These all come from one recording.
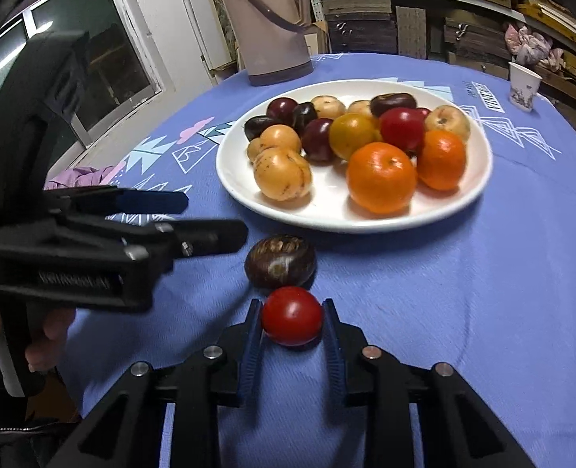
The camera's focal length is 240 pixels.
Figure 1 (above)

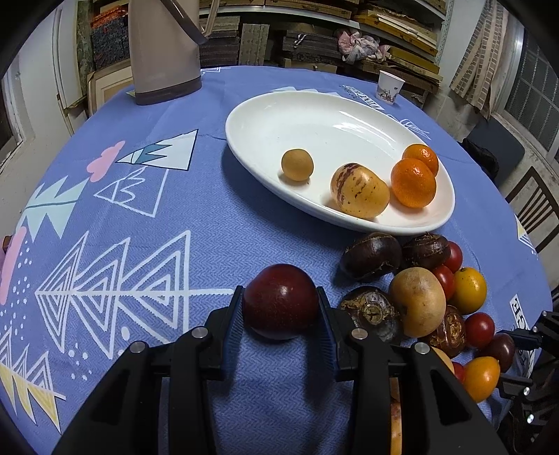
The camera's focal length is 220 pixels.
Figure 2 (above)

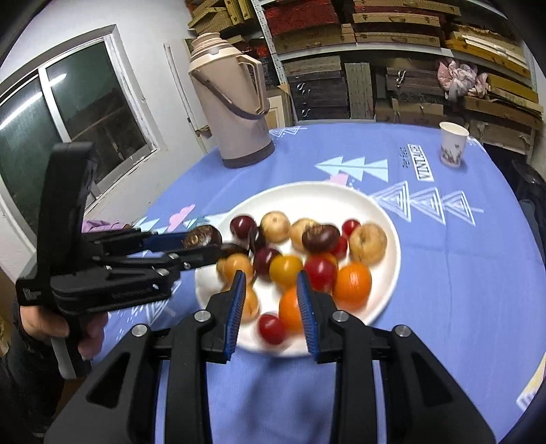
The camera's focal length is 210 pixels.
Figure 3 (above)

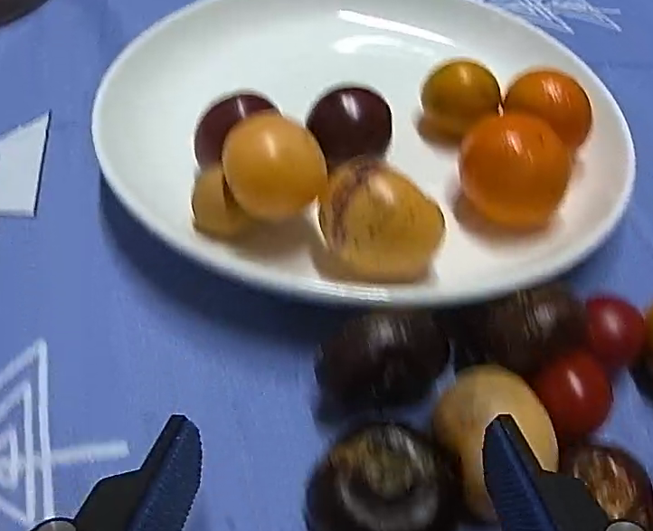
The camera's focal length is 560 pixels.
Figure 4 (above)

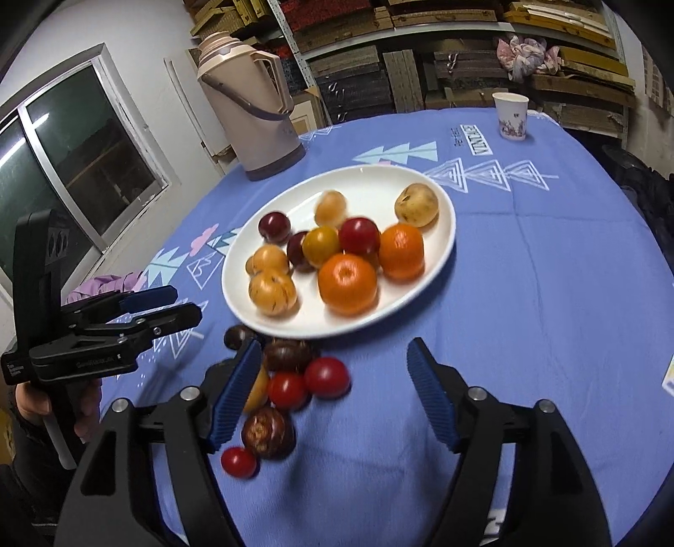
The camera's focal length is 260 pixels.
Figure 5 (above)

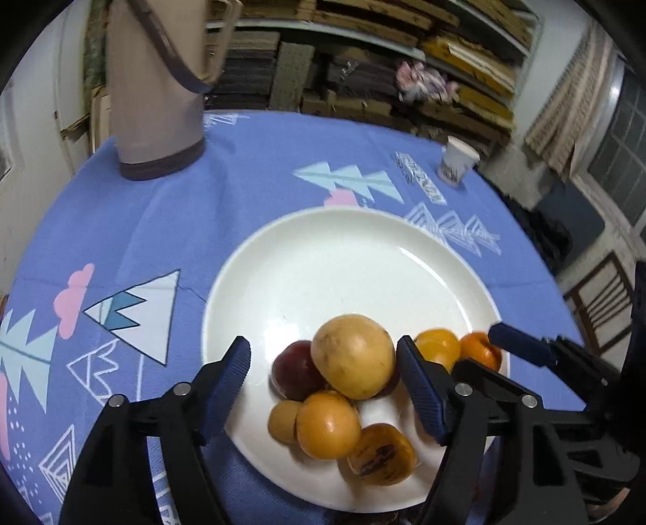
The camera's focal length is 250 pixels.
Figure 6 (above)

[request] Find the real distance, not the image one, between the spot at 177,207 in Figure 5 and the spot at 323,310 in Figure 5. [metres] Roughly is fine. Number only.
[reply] 1.46
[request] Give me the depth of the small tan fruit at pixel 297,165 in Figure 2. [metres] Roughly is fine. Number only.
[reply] 0.16
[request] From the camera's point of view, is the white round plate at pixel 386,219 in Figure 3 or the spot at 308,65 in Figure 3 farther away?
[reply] spot at 308,65 in Figure 3
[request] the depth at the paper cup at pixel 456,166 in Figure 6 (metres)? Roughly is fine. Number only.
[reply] 0.40
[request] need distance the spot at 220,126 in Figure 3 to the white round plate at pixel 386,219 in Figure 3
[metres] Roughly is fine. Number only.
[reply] 0.44
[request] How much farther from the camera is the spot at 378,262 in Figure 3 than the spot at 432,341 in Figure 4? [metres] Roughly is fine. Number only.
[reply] 0.06
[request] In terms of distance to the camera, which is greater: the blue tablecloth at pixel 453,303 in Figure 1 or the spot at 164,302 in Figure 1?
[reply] spot at 164,302 in Figure 1
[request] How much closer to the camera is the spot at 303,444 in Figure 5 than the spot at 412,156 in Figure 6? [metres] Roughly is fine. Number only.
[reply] 0.32
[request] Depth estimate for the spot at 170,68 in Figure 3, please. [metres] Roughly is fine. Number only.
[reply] 1.11
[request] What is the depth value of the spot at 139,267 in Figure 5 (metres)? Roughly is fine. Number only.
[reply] 1.09
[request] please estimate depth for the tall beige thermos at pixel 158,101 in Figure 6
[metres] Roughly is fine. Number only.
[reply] 0.20
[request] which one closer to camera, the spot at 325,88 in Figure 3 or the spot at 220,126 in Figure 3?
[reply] spot at 220,126 in Figure 3
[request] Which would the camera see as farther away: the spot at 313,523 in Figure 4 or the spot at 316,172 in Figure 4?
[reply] spot at 316,172 in Figure 4
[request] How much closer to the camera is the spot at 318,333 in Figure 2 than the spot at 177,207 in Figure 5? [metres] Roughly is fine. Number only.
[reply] 1.17
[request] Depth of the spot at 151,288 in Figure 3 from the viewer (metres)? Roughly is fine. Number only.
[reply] 0.11
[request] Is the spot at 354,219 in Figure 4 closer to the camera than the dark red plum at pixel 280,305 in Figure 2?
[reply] no
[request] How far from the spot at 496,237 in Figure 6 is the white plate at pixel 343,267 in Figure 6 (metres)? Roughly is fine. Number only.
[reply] 0.32
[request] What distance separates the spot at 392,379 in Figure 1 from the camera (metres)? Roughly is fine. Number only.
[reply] 0.06
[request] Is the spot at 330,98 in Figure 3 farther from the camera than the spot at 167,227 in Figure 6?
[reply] yes
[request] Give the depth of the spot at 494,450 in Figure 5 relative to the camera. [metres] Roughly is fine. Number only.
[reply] 0.05
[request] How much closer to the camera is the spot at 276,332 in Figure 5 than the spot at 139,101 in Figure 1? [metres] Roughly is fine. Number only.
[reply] 0.88
